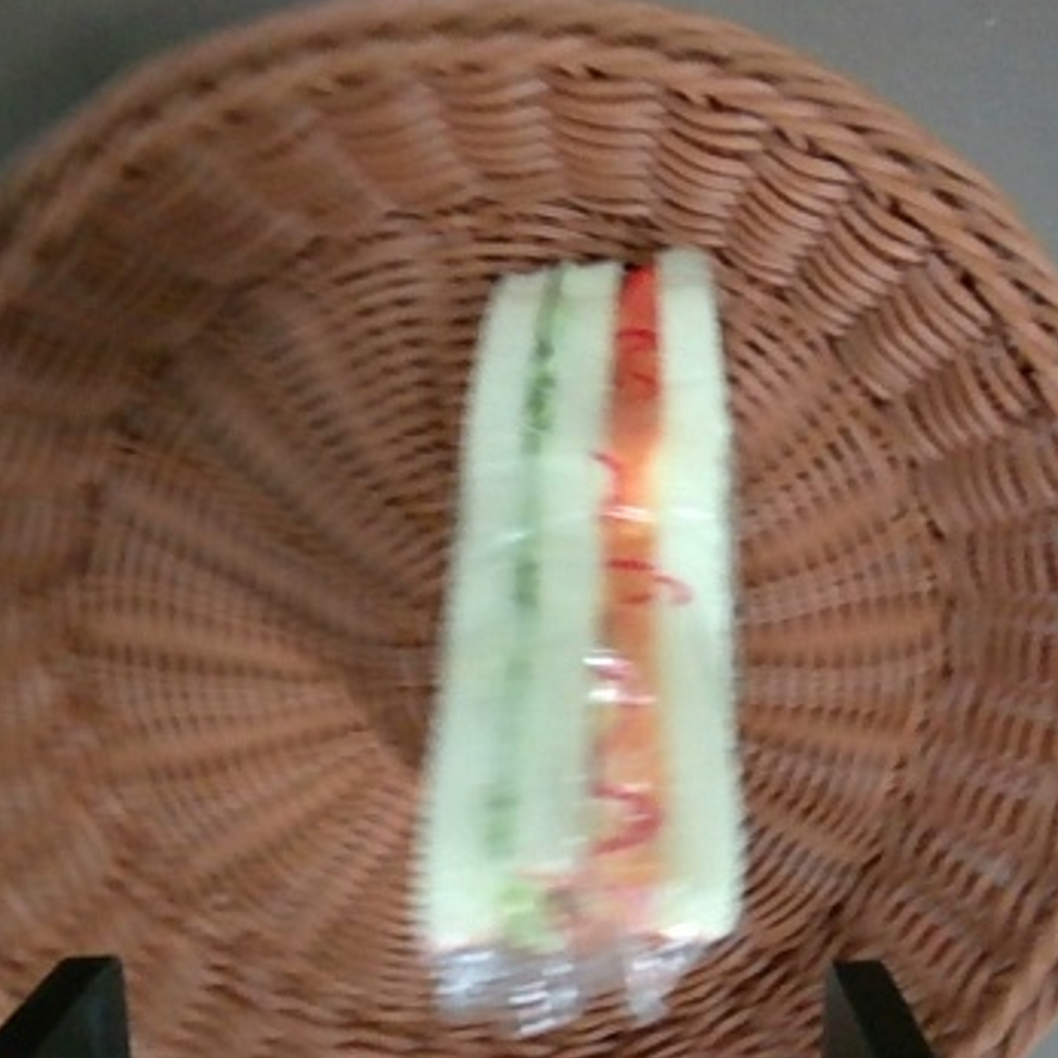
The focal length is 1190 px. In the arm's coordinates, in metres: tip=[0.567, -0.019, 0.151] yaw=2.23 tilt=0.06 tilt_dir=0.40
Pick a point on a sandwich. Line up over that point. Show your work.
Sandwich: pixel (589, 644)
Where the gripper would land: (493, 915)
Gap right in the picture ≈ 0.016 m
Gap up in the picture ≈ 0.035 m
Picture right, in the arm's axes = (cos(yaw), sin(yaw)) = (cos(2.23), sin(2.23)) = (-0.612, 0.790)
Picture up, in the arm's axes = (-sin(yaw), cos(yaw)) = (-0.790, -0.612)
Move = gap right × picture right + gap up × picture up = 0.016 × (-0.612, 0.790) + 0.035 × (-0.790, -0.612) = (-0.037, -0.009) m
Goal = tip + move = (0.567, -0.019) + (-0.037, -0.009) = (0.530, -0.028) m
Distance to move = √((-0.037)² + (-0.009)²) = 0.038 m
Lined up already (within 0.02 m)? 0.038 ≥ 0.02, so no
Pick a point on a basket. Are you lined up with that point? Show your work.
Basket: pixel (47, 617)
Where the gripper would land: (493, 915)
Gap right in the picture ≈ -0.118 m
Gap up in the picture ≈ 0.019 m
Picture right, in the arm's axes = (cos(yaw), sin(yaw)) = (cos(2.23), sin(2.23)) = (-0.612, 0.790)
Picture up, in the arm's axes = (-sin(yaw), cos(yaw)) = (-0.790, -0.612)
Move = gap right × picture right + gap up × picture up = -0.118 × (-0.612, 0.790) + 0.019 × (-0.790, -0.612) = (0.057, -0.105) m
Goal = tip + move = (0.567, -0.019) + (0.057, -0.105) = (0.624, -0.124) m
Distance to move = √(0.057² + (-0.105)²) = 0.119 m
Lined up (within 0.02 m)? 0.119 ≥ 0.02, so no
